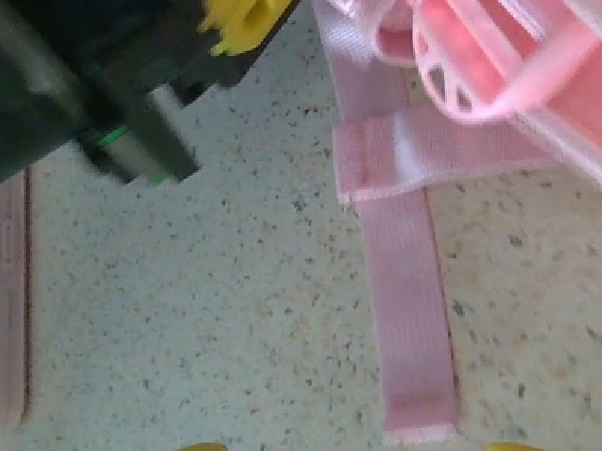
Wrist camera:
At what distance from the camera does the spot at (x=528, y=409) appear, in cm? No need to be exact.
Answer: 16
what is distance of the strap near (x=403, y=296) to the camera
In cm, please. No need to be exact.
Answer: 19
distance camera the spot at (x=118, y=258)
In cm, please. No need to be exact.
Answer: 29
